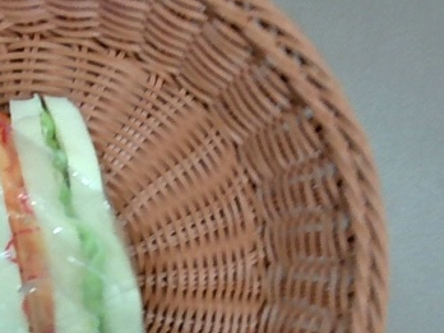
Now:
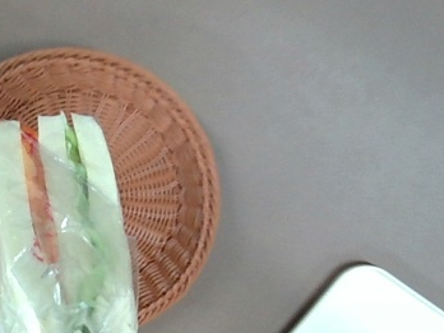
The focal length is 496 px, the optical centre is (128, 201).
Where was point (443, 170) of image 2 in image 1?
out of view
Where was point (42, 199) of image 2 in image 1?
moved
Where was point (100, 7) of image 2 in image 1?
out of view
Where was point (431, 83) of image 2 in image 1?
out of view
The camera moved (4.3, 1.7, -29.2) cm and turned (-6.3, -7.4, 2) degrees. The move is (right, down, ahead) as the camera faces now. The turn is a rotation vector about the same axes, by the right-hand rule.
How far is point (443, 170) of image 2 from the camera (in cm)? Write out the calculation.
Same point in image 1: out of view, so can't triangulate
Depth ≈ 50.4 cm
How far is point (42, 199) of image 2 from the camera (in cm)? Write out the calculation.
Same point in image 1: it moved, so can't triangulate
Depth ≈ 16.5 cm
